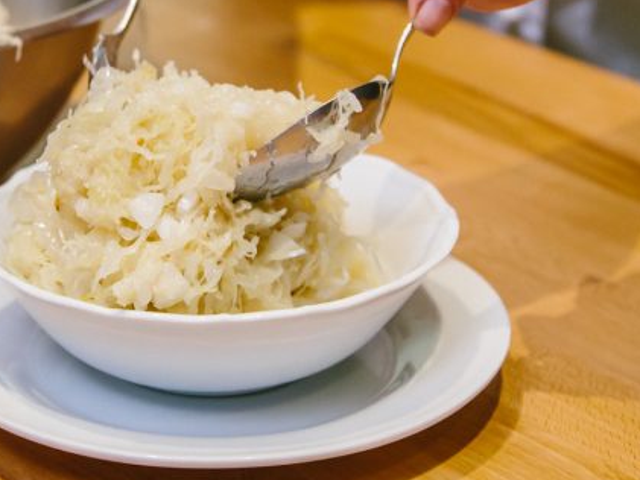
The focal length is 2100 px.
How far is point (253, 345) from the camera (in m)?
0.640
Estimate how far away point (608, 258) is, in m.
0.798
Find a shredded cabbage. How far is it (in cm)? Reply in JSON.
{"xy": [177, 204], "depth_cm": 67.4}
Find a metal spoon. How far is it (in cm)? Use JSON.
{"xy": [303, 145], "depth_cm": 68.9}
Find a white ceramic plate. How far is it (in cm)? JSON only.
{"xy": [213, 427], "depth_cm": 66.1}
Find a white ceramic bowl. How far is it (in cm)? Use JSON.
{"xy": [242, 334], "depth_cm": 63.5}
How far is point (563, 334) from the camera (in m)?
0.741
